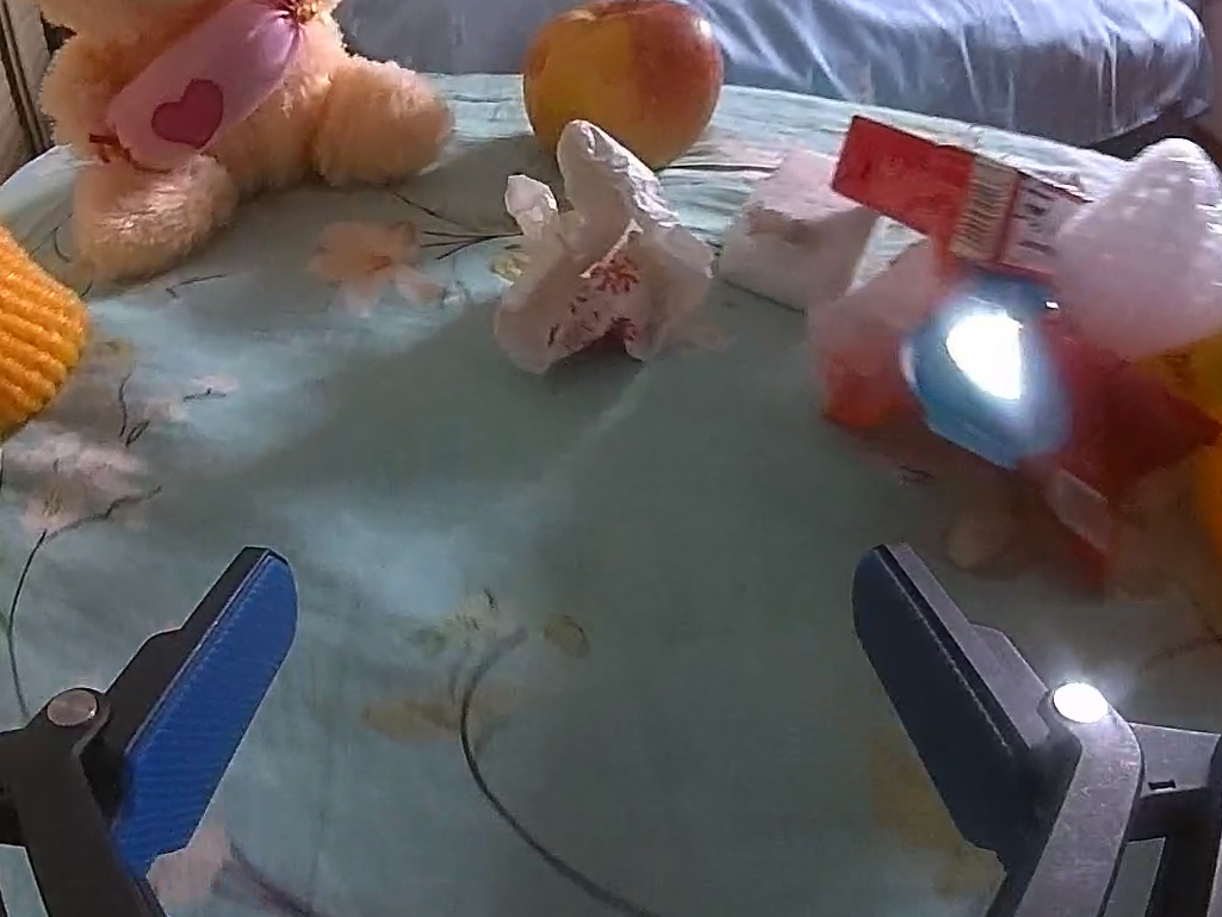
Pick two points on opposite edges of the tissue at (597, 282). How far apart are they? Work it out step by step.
Actual size ≈ 7.7 cm
Opposite edges: (507, 188), (661, 349)
Apparent size = √((661 − 507)² + (349 − 188)²) = 223 px
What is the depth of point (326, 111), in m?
0.34
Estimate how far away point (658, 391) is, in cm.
23.9
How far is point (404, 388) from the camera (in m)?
0.24
